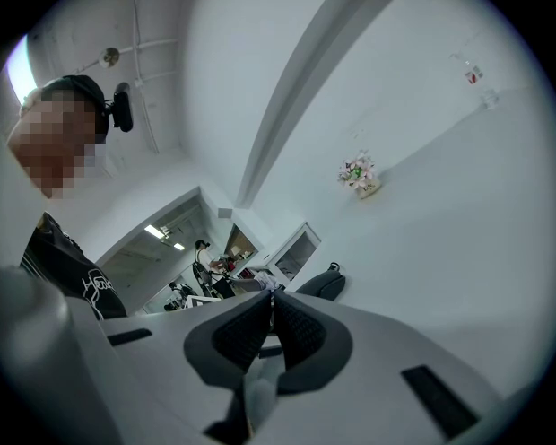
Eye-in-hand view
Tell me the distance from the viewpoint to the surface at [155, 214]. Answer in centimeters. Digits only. 144
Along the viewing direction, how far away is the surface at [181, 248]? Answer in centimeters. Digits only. 479
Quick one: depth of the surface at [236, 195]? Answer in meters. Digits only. 1.56
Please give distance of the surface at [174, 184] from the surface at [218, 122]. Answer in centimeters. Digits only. 121
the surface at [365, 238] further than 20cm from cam yes
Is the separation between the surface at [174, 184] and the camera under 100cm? no
